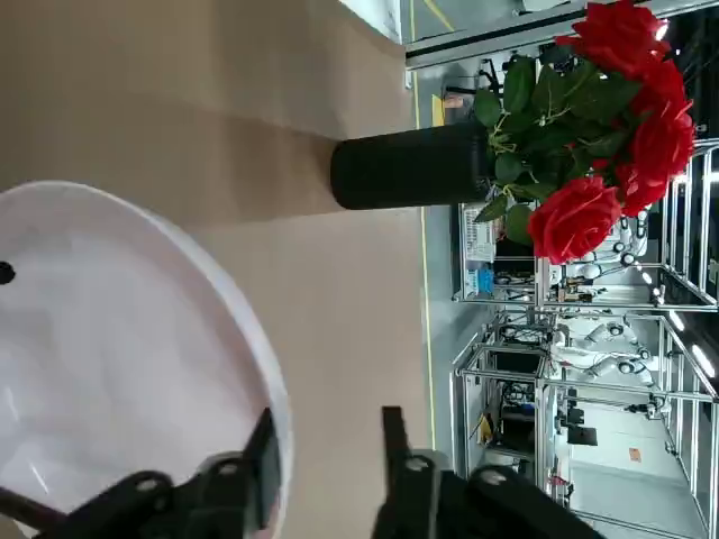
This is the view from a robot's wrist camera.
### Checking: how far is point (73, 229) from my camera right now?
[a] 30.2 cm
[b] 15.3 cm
[b]

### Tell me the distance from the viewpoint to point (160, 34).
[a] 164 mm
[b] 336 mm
[b]

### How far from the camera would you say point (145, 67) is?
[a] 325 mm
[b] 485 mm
[a]

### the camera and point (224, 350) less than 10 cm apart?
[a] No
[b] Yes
[a]

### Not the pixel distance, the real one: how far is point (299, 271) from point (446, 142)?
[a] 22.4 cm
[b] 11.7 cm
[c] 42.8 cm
[a]

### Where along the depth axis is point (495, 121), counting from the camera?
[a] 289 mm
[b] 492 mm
[b]

